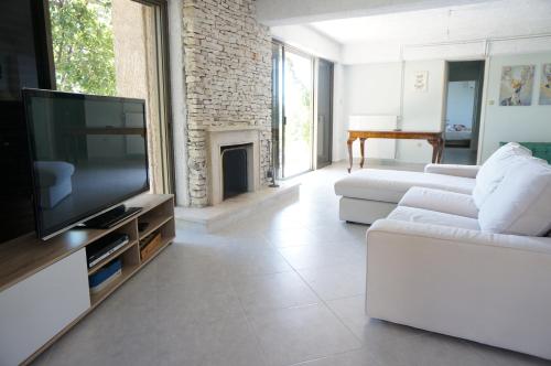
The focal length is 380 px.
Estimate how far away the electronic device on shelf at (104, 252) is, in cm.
230.7
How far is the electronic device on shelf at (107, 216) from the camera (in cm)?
234.2
